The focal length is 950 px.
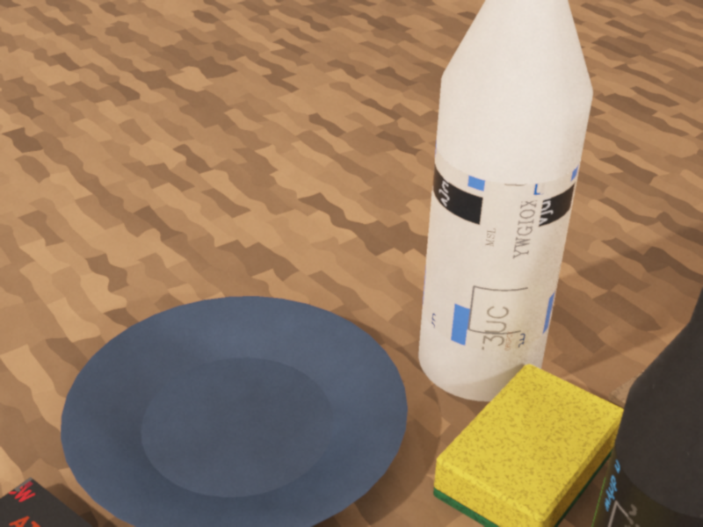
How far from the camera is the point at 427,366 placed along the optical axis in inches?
22.49

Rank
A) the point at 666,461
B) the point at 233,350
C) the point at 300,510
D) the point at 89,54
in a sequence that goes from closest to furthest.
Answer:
the point at 666,461, the point at 300,510, the point at 233,350, the point at 89,54

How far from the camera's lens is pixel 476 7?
3.489ft

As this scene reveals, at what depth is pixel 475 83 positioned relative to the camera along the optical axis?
454 mm

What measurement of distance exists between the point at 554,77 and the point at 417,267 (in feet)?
0.792

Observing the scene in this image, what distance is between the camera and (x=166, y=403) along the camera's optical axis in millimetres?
546

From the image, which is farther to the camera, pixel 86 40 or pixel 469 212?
pixel 86 40

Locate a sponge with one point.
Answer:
(528,452)

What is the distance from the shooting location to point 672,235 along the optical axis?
0.703m

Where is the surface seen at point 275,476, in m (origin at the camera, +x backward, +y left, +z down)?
(-0.504, 0.041, 0.114)

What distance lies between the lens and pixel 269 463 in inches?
20.13

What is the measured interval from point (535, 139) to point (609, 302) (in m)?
0.218

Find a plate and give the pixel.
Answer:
(234,416)

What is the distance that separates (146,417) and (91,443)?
40 millimetres

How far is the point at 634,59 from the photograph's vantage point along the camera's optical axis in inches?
37.72

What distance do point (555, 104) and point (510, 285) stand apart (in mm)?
105

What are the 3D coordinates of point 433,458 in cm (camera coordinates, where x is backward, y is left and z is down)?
(-52.2, -4.5, 10.7)

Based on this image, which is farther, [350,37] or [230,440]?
[350,37]

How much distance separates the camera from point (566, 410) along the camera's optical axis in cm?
51.3
